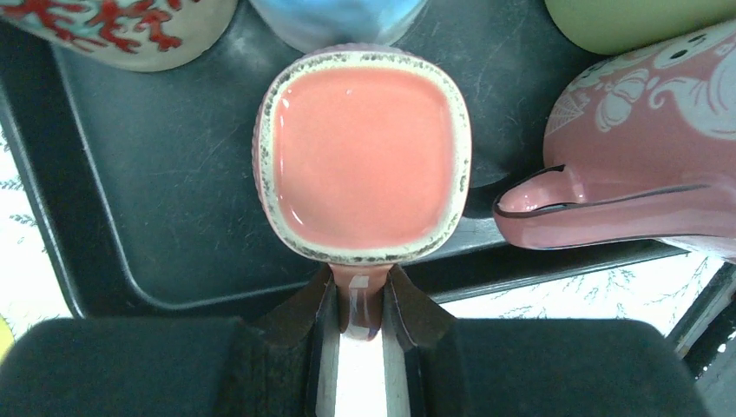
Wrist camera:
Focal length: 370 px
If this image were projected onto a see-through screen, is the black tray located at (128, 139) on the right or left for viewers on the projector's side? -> Left.
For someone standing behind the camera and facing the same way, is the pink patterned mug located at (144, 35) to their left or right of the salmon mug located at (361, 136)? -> Left.
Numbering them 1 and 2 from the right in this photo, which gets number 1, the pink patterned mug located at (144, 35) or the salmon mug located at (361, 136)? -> The salmon mug.
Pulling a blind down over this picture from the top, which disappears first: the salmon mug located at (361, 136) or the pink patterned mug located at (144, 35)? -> The pink patterned mug.
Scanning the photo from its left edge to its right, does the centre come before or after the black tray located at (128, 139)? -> After.
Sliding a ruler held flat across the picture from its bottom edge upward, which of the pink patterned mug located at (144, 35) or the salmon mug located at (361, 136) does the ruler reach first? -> The salmon mug.
